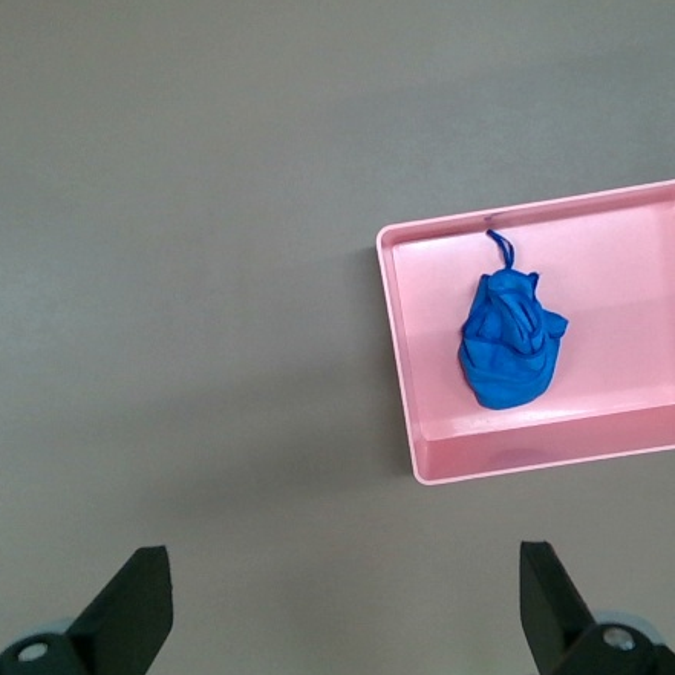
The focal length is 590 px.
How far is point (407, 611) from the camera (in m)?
0.674
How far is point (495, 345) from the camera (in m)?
0.600
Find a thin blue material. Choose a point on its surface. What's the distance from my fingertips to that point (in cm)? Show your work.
Where the fingertips would meet: pixel (345, 554), depth ≈ 16.4 cm
Thin blue material: pixel (511, 335), depth ≈ 58.5 cm
Forward = object depth − fingertip depth = 58.5 − 16.4 = 42.1 cm
Right of the fingertips ≈ 13.6 cm
Down from the fingertips ≈ -6.3 cm
Distance = √(forward² + right² + down²) = √(42.1² + 13.6² + (-6.3)²) = 44.7 cm
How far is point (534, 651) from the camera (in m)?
0.136
